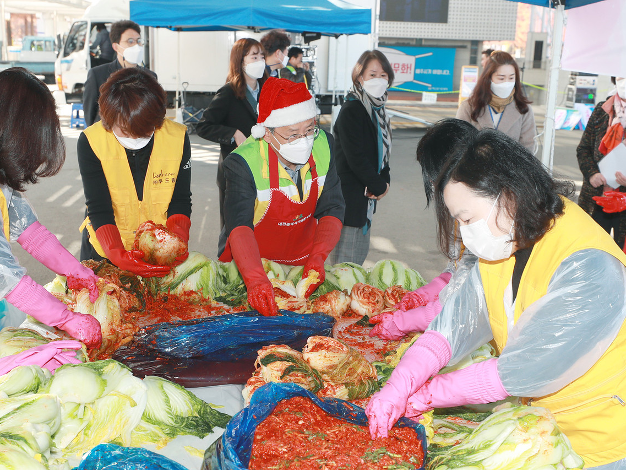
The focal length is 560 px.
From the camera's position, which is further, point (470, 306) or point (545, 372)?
point (470, 306)

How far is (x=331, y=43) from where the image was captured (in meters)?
14.0

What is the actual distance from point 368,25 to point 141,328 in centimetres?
699

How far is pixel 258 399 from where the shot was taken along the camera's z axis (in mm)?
1671

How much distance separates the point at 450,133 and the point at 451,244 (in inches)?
19.8

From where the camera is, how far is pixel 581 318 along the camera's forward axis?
1.48 m

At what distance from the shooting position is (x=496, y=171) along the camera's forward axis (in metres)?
1.52

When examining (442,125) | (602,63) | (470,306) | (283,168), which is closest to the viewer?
(470,306)

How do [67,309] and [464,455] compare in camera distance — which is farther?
[67,309]

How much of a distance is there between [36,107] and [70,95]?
570 inches

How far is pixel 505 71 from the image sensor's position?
4716mm

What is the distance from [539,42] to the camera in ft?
72.3

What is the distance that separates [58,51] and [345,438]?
16484mm

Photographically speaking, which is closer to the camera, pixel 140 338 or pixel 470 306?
pixel 470 306

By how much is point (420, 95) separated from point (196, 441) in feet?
74.8

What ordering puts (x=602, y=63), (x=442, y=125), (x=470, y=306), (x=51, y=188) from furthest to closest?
(x=51, y=188), (x=602, y=63), (x=442, y=125), (x=470, y=306)

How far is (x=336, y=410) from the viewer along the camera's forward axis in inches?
68.5

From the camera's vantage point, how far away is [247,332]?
2419 mm

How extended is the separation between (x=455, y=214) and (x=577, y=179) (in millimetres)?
9926

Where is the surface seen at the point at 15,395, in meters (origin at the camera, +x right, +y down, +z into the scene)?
(-0.88, 0.47, 1.63)

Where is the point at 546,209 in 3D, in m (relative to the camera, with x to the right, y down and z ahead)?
(0.65, -0.07, 1.54)

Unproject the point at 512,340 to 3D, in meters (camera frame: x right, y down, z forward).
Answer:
(0.58, 0.31, 1.63)

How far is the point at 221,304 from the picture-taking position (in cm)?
285
